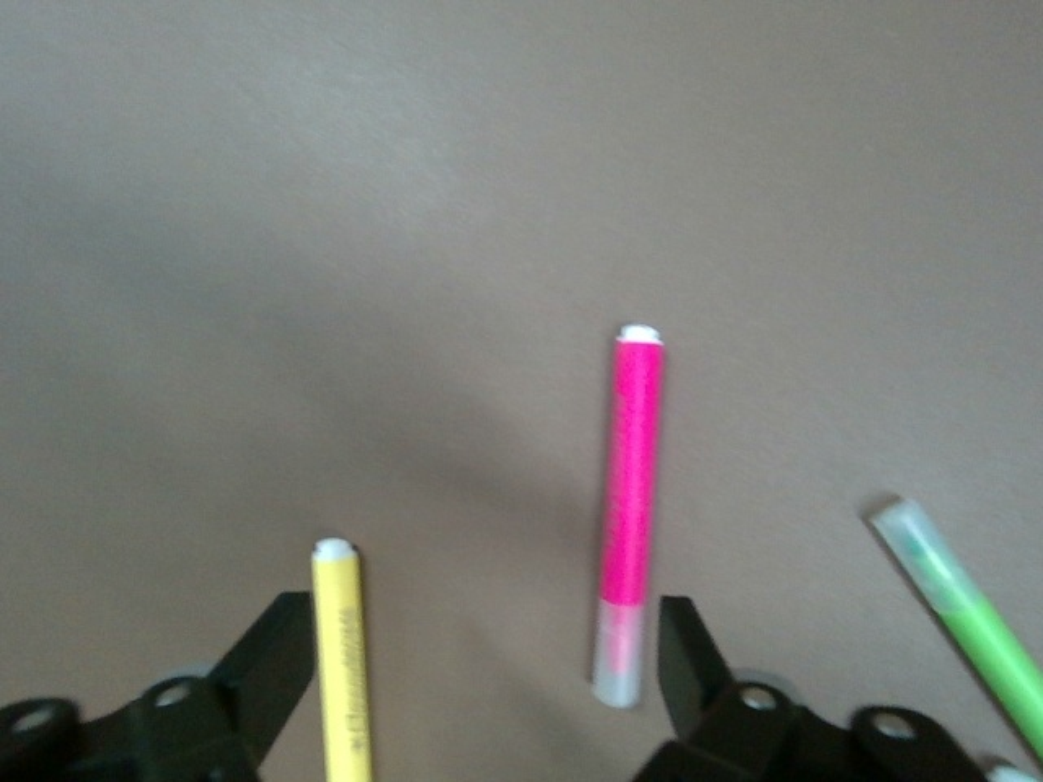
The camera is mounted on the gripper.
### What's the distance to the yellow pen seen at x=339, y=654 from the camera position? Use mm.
232 mm

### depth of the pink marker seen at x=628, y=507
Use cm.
21.8 cm

